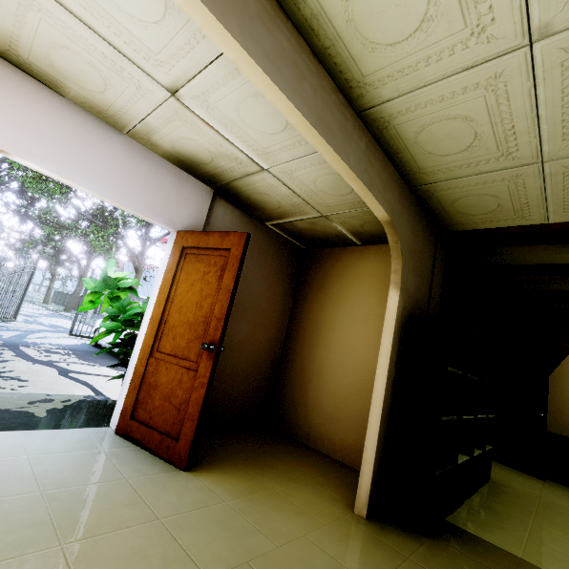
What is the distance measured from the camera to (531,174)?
2.31m

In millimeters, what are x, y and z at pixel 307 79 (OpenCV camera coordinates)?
(133, -1155, 1731)

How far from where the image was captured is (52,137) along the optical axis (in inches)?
101

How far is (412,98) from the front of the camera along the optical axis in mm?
1918

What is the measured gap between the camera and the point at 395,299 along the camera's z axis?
2.73 metres

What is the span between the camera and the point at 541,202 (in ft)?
8.56

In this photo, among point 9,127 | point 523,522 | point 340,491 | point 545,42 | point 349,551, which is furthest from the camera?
point 523,522

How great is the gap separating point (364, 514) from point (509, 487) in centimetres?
309

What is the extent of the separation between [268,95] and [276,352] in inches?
142

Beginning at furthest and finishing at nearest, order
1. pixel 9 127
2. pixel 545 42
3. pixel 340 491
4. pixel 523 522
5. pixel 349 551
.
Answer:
pixel 523 522 → pixel 340 491 → pixel 9 127 → pixel 349 551 → pixel 545 42

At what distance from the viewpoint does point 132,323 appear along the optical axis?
400cm

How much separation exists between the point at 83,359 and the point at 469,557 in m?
9.11

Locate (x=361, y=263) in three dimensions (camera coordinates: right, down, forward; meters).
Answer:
(1.06, -0.28, 4.21)

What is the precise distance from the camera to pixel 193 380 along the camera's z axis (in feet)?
8.87

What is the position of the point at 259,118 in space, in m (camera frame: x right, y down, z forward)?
(-0.19, -1.26, 2.34)

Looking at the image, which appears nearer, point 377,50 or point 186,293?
point 377,50

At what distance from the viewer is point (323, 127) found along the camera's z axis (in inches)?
72.6

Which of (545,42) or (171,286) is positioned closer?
(545,42)

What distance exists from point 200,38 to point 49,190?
2559 cm

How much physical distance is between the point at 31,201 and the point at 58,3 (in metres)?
32.6

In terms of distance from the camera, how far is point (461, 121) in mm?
1999

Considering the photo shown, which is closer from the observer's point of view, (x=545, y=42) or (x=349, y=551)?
(x=545, y=42)

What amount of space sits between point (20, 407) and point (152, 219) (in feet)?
7.47
